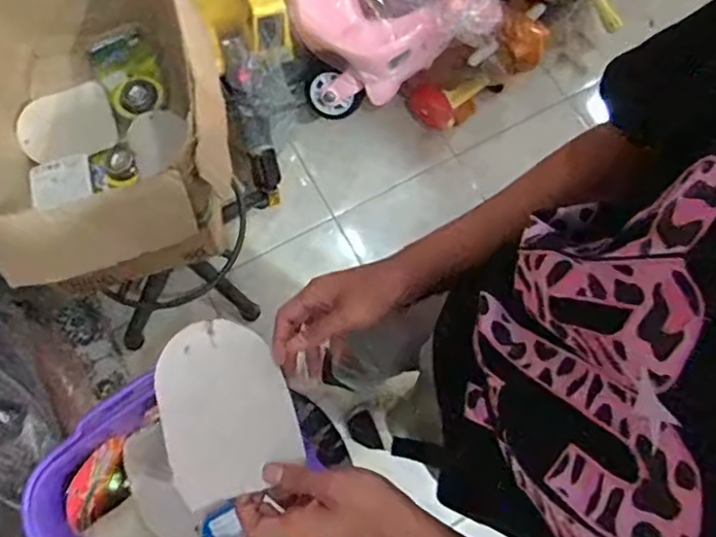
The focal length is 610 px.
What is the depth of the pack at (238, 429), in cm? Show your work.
Endpoints: (199, 321), (247, 494)
True size ≈ 17.1 cm
Size in pixels = √((247 - 199)² + (494 - 321)²) = 180 px
Depth = focal length · true size / size in pixels = 610 · 17.1 / 180 = 58.0 cm
